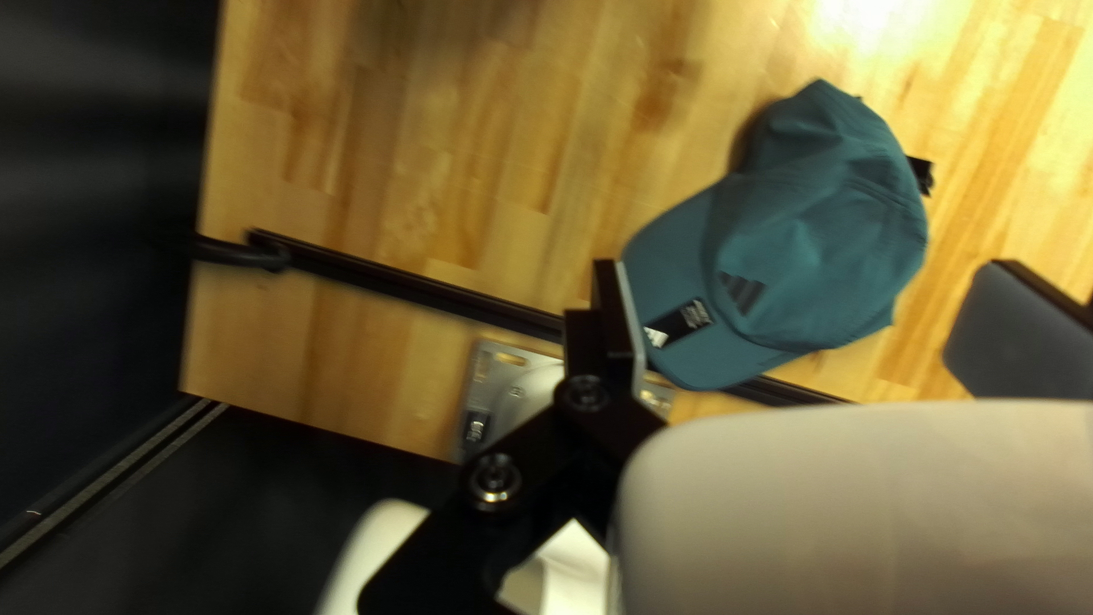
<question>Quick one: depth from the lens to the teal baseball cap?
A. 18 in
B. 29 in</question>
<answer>A</answer>
